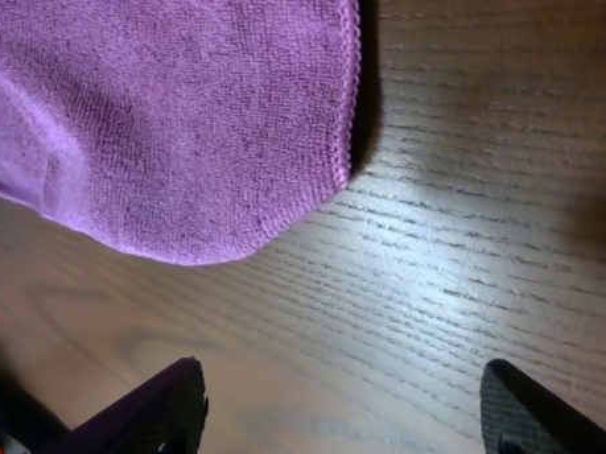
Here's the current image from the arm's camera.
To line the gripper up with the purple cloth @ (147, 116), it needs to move 70 mm left.
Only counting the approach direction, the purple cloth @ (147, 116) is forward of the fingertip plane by 87 mm.
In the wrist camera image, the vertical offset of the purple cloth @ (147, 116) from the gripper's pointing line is 46 mm up.
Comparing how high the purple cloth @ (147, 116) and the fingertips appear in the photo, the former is higher.
